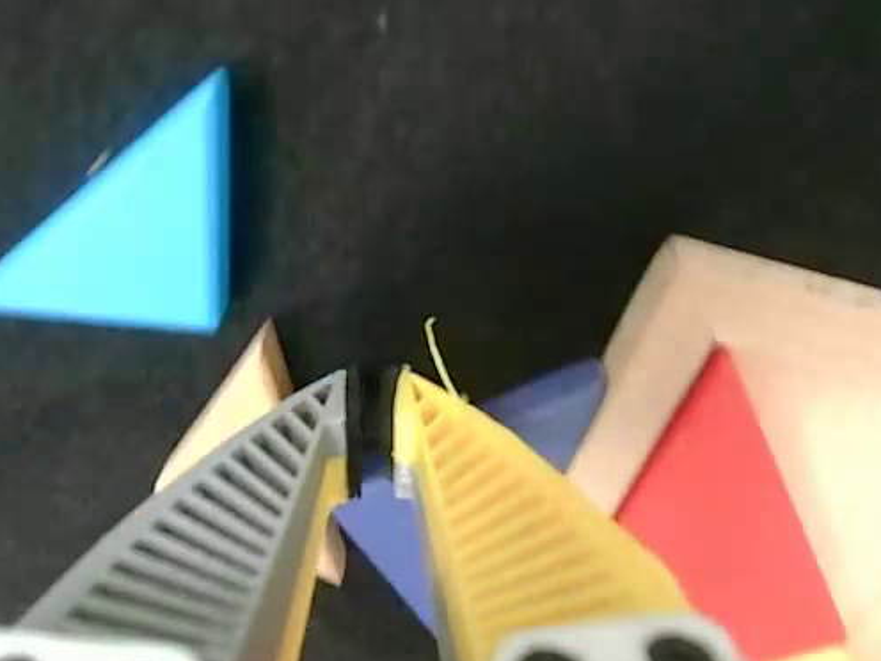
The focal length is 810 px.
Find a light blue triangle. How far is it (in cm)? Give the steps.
Location: (132, 253)
Edge pixels: (88, 183), (216, 329)
Span in pixels = sqrt((216 - 88)^2 + (329 - 183)^2) = 194 px
Real span: about 2.4 cm
Distance from the camera = focal length * real span / span in pixels = 810 * 2.4 / 194 = 10.0 cm
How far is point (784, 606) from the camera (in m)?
0.135
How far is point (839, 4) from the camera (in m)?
0.090
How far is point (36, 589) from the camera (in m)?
0.145
